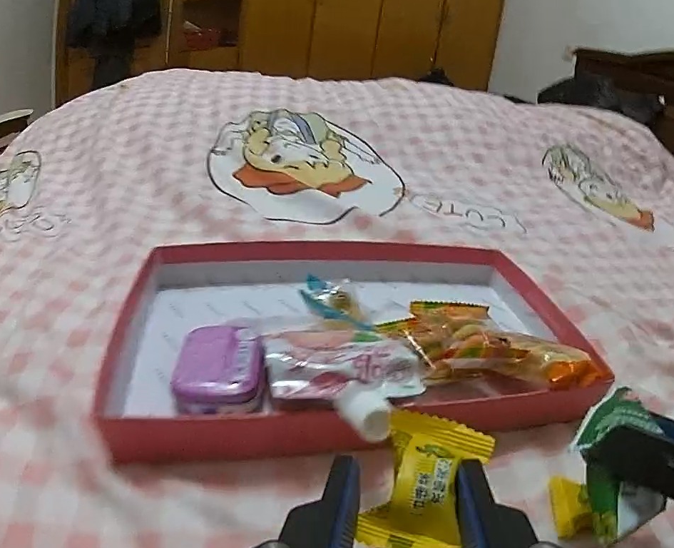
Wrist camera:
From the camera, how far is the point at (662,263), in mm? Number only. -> 485
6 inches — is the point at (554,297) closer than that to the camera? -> No.
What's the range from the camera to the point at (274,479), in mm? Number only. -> 180
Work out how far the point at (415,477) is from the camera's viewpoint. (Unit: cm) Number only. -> 10.8
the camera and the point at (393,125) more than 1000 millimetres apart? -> No.
